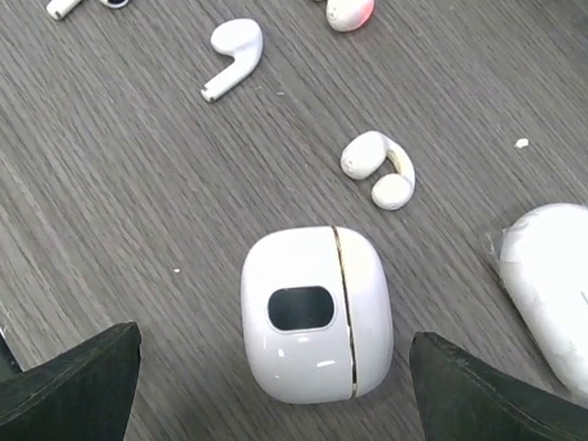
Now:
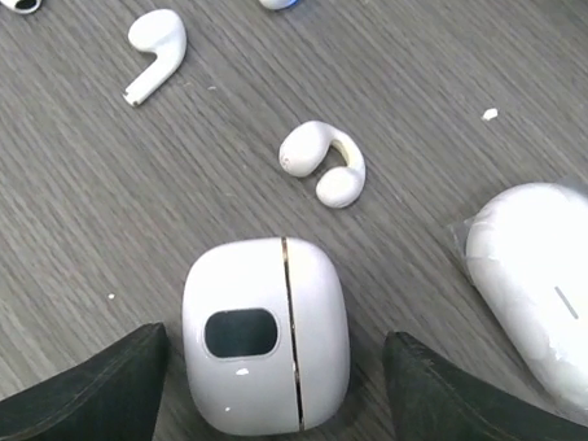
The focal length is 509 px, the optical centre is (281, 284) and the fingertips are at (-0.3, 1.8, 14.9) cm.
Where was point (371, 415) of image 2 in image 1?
[406, 396]
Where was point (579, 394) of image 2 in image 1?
out of view
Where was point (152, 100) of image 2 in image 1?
[225, 98]
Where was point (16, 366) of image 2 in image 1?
[81, 327]
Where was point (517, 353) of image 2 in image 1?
[537, 349]
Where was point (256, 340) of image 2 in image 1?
[314, 315]
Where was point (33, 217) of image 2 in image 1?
[107, 191]
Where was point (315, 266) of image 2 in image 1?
[365, 254]
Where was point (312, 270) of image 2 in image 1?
[363, 257]
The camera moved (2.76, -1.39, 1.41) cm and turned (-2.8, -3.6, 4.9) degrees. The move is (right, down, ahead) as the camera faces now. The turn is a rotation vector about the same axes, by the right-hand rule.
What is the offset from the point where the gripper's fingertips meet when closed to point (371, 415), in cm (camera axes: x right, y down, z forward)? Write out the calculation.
Match in image 1: (406, 396)
Lens distortion: small
With the camera's turn undone = (406, 396) rotated by (2.8, 3.6, -4.9) degrees = (447, 359)
Shift in x = 447 - 371 = 76 px
Pixels from centre = 447 - 281 = 166 px
Depth = (focal length * move right - pixels from centre * move ahead) / shift = (509 * 2.76 - 166 * 1.41) / 76 = (1404.84 - 234.06) / 76 = 1170.78 / 76 = 15.4 cm
Right of the camera = (x - centre x) * depth / focal length = (371 - 281) * 15.4 / 509 = 2.7 cm
Down from the camera = (y - centre y) * depth / focal length = (415 - 284) * 15.4 / 509 = 4.0 cm
Offset = (right, down, depth) - fingertips = (2.7, 4.0, 15.4) - (-0.3, 1.8, 14.9) = (3.0, 2.2, 0.5) cm
Between the fingers? maybe
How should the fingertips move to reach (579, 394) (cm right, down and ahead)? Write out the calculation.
Match in image 1: out of view, so can't triangulate
Depth ~ 13.2 cm
Right of the camera = (x - centre x) * depth / focal length = (579 - 281) * 13.2 / 509 = 7.7 cm
Down from the camera = (y - centre y) * depth / focal length = (394 - 284) * 13.2 / 509 = 2.9 cm
Offset = (right, down, depth) - fingertips = (7.7, 2.9, 13.2) - (-0.3, 1.8, 14.9) = (8.0, 1.1, -1.7) cm
Between the fingers? no
